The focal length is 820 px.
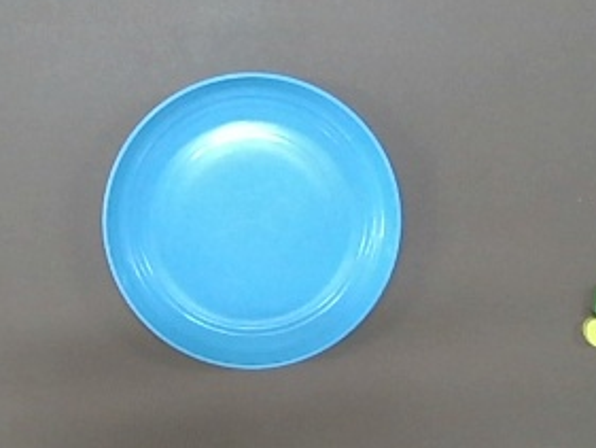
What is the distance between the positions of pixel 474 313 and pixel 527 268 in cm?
4.8

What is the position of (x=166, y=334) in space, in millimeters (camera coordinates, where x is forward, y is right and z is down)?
(549, -89, 75)

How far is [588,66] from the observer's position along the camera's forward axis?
0.581 meters

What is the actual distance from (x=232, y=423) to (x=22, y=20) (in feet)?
1.035

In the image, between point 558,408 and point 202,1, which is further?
point 558,408

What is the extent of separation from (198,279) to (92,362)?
0.319 ft

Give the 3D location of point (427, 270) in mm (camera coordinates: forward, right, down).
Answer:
(585, 89, 33)

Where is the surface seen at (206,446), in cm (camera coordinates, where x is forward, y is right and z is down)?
(58.3, -6.6, 16.0)

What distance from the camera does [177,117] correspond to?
1.783 feet

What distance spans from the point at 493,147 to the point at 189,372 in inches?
10.35

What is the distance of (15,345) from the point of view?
0.565m

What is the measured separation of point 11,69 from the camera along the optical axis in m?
0.546

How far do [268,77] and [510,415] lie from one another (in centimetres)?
29.5

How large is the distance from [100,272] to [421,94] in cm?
25.3

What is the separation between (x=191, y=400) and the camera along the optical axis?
579 mm

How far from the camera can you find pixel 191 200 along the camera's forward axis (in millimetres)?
559

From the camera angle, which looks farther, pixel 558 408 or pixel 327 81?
pixel 558 408

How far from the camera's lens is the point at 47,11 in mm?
545

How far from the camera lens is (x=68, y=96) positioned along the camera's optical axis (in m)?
0.552

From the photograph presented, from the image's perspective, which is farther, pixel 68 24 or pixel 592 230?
pixel 592 230

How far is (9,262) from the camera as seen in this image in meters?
0.559
